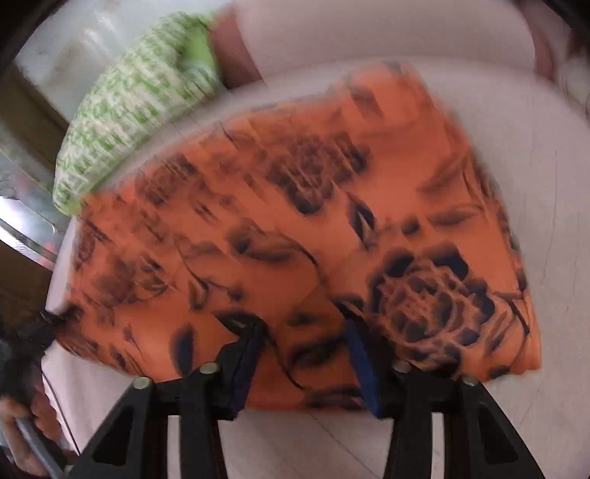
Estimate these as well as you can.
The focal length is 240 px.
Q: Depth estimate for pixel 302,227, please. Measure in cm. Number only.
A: 12.9
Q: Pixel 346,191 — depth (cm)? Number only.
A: 13.0
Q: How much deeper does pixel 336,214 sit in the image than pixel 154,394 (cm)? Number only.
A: 6.7
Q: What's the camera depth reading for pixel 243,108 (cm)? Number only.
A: 30.9
